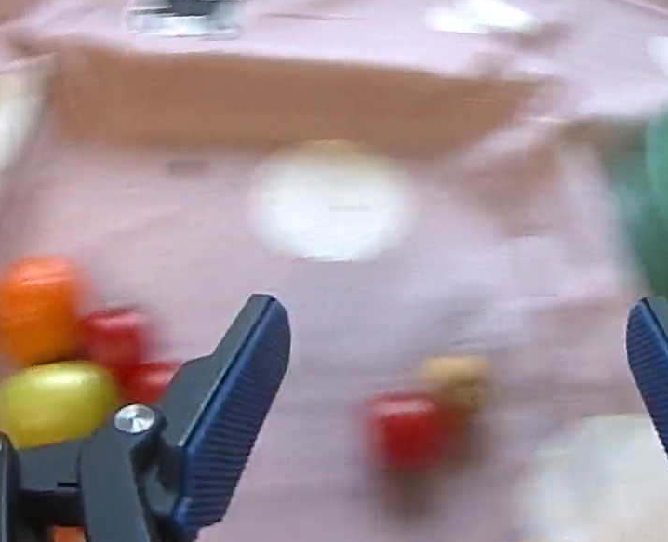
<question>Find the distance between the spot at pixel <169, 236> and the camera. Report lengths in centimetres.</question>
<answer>roughly 24.7 cm</answer>
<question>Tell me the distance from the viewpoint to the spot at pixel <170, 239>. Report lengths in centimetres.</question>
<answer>roughly 24.7 cm</answer>
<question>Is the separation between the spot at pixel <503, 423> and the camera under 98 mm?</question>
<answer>no</answer>
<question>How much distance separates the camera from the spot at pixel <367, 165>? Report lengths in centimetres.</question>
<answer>roughly 28.0 cm</answer>
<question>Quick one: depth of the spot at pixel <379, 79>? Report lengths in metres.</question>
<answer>roughly 0.277 m</answer>
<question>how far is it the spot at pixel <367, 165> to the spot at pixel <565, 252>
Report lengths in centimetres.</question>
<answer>roughly 10.5 cm</answer>
